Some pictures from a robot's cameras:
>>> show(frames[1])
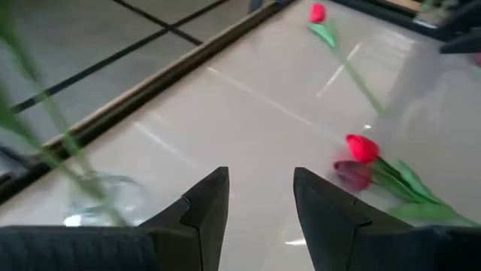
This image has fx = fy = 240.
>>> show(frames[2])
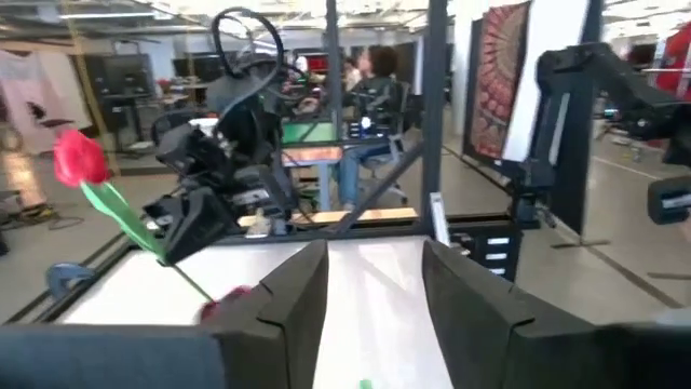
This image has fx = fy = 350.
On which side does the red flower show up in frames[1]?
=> right
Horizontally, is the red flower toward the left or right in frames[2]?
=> left
